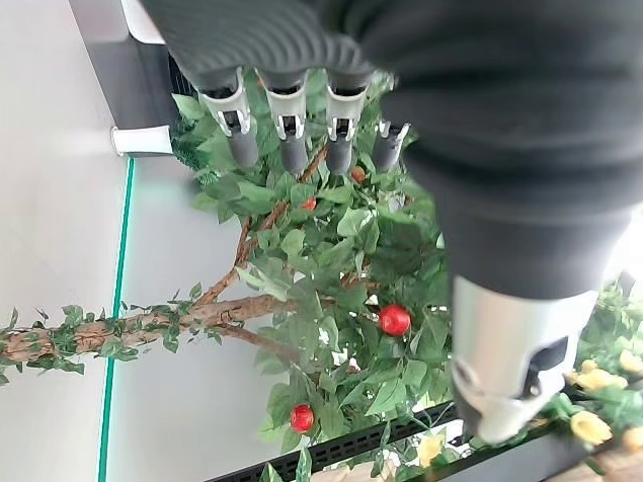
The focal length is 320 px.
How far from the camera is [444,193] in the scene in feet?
0.198

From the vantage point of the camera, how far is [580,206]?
0.160 feet

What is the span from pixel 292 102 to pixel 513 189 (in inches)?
4.91

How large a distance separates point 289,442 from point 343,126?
685mm

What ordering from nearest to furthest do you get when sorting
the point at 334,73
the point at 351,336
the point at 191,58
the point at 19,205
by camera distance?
1. the point at 191,58
2. the point at 334,73
3. the point at 351,336
4. the point at 19,205

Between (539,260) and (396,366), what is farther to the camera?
(396,366)

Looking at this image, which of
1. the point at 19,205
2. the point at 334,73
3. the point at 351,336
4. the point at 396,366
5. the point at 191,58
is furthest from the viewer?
the point at 19,205

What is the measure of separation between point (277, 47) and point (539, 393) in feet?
0.302

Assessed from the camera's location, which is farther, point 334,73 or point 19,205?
point 19,205

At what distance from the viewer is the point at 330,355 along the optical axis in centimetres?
65.8

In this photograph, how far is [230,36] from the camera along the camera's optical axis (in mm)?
71

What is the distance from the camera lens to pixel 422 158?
62 millimetres

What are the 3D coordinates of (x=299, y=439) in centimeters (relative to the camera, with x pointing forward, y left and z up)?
(65.0, 4.6, -41.9)

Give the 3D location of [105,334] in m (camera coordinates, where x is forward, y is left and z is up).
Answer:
(0.663, 0.445, -0.195)

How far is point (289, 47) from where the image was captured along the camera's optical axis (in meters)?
0.070

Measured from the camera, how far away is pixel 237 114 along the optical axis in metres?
0.142

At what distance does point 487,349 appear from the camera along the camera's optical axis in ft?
0.216

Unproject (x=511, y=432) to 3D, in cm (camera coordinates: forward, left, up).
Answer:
(7.3, -4.6, -4.6)

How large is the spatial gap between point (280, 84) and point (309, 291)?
495 millimetres

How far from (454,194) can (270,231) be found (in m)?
0.697

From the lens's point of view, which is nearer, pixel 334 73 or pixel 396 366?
pixel 334 73

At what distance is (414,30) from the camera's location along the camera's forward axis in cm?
4.9

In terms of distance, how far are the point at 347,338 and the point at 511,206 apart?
59.4 cm
